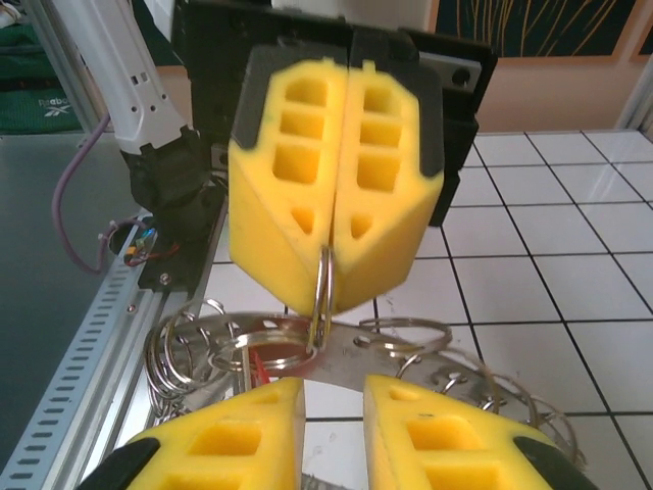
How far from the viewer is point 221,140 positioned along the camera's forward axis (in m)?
0.150

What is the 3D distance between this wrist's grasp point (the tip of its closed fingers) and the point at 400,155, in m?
0.058

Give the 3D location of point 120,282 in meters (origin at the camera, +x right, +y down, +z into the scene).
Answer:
(-0.250, 0.040, 0.488)

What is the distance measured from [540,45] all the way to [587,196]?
28.2 cm

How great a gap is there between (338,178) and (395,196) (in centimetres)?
1.3

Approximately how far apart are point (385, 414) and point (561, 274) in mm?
488

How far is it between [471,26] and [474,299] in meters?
0.470

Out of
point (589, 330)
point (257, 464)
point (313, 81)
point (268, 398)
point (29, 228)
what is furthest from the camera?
point (29, 228)

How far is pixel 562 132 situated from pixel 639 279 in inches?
13.87

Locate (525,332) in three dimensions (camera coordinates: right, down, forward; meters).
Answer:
(0.210, 0.087, 0.422)

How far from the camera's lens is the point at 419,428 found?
70mm

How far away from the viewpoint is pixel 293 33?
0.405ft

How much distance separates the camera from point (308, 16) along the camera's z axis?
0.123 meters

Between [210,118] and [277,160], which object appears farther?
[210,118]

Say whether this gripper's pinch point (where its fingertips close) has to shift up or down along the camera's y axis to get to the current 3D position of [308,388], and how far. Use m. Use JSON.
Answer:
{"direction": "down", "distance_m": 0.099}

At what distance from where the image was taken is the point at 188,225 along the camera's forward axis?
0.496m

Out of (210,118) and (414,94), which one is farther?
(210,118)

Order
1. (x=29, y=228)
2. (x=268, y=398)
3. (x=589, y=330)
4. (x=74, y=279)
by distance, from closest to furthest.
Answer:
(x=268, y=398), (x=589, y=330), (x=74, y=279), (x=29, y=228)

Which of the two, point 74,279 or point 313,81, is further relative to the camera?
point 74,279

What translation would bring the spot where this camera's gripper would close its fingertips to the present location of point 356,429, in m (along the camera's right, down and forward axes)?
(0.025, 0.125, 0.263)

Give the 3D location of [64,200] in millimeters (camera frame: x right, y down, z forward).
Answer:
(-399, -74, 610)

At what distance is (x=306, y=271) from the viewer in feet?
0.267

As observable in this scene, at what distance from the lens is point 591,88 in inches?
28.32

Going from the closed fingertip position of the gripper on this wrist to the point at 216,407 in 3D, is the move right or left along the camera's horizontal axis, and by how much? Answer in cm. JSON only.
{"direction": "left", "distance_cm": 2.2}

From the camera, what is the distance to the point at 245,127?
9.2 cm

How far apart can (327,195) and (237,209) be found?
0.022 metres

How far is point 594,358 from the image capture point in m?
0.397
